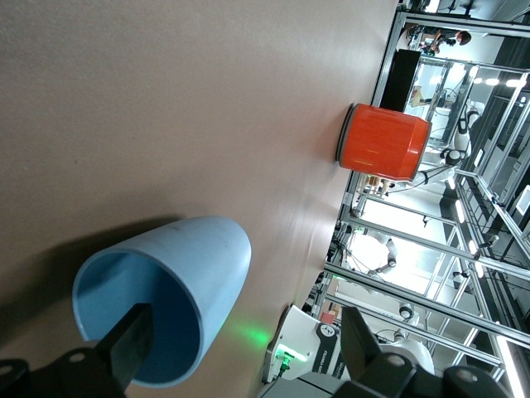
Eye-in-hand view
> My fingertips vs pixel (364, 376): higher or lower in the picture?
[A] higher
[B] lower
A
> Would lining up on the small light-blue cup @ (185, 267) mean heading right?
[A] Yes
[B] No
B
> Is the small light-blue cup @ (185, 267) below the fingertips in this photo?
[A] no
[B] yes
A
